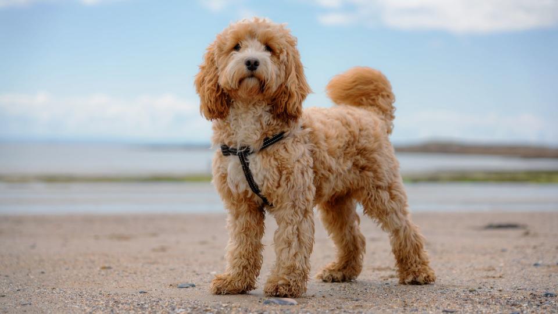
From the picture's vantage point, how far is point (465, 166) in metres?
40.2

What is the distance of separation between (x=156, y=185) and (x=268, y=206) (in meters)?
19.0

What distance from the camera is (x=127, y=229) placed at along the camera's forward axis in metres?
11.8

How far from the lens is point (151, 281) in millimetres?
6387

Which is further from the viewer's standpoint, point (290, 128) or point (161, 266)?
point (161, 266)

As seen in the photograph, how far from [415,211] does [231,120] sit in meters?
11.6

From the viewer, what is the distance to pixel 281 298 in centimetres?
498

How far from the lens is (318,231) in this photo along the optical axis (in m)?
11.9

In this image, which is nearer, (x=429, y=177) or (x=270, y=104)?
(x=270, y=104)

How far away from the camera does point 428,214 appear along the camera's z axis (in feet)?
48.2

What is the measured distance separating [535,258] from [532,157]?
182ft

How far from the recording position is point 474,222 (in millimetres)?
13297

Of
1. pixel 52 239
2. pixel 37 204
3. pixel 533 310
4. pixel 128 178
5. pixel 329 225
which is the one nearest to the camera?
pixel 533 310

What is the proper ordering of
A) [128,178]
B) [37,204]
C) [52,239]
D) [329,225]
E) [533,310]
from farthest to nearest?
1. [128,178]
2. [37,204]
3. [52,239]
4. [329,225]
5. [533,310]

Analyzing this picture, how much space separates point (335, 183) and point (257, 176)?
1.00 m

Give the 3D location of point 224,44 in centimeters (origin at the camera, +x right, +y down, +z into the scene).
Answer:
(-49, -101, 497)

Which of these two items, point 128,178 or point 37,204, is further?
point 128,178

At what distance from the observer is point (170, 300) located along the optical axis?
16.6 ft

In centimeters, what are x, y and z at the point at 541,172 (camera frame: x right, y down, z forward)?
(1520, 93, 3209)

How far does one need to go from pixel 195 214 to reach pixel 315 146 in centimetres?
982

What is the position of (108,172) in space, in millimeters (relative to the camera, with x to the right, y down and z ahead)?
(-9499, 890, 30859)

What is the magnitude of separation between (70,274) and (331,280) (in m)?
3.17

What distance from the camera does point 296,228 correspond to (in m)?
5.05
